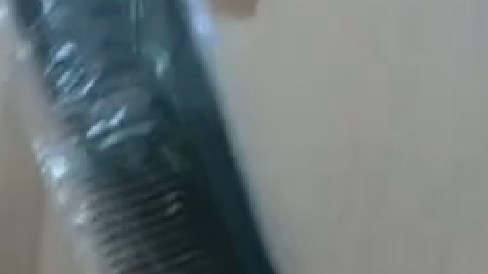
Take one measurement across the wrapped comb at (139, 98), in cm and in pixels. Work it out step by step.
Real size ≈ 3.5 cm
Edge pixels: (33, 135), (208, 76)
Apparent size = √((208 − 33)² + (135 − 76)²) = 185 px
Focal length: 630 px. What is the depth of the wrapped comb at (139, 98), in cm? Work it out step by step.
Distance from the camera = focal length × real size ÷ apparent size = 630 × 3.5 ÷ 185 = 11.9 cm
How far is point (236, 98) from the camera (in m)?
0.125
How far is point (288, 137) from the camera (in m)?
0.128
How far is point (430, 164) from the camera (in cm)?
13.5
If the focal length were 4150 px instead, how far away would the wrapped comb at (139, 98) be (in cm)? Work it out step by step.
Distance from the camera = focal length × real size ÷ apparent size = 4150 × 3.5 ÷ 185 = 78.5 cm
